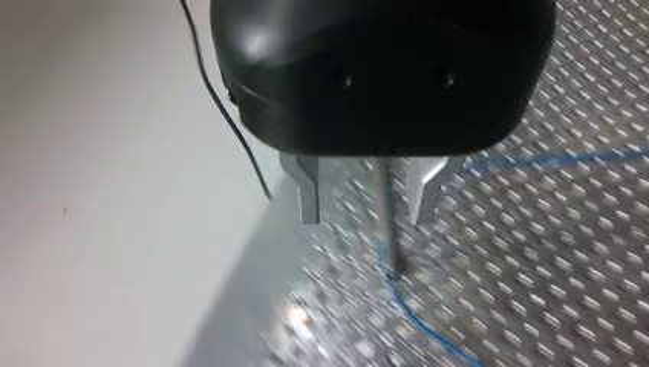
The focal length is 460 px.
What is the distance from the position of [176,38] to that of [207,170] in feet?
0.610

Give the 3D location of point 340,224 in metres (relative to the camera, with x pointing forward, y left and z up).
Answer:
(0.350, -0.008, -0.020)

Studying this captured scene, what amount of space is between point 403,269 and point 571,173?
14.3 centimetres

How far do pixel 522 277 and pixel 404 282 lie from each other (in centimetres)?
7.7

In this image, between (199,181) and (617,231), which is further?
(199,181)

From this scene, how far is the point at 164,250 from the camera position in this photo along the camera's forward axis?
1.223 ft

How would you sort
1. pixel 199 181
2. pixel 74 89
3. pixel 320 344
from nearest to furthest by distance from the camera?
pixel 320 344, pixel 199 181, pixel 74 89

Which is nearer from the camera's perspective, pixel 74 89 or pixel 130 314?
pixel 130 314

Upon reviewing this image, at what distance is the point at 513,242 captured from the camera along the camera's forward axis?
322 mm

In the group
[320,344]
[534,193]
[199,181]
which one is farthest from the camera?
[199,181]

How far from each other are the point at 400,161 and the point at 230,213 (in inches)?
5.66

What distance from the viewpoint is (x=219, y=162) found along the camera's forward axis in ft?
1.339

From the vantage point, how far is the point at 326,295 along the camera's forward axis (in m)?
0.324

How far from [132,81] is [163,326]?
26.9 cm

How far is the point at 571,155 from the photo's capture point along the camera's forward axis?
34.9 centimetres

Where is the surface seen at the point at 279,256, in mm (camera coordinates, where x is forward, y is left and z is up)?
(345, 38, -43)

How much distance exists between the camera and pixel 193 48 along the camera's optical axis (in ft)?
1.601

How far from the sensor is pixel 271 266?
342 millimetres

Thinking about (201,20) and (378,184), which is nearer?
(378,184)

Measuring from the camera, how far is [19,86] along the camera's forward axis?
50.5cm

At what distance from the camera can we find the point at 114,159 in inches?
16.95

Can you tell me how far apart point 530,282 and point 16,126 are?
49.8cm

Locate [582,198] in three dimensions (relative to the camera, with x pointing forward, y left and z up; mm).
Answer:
(330, -178, 0)
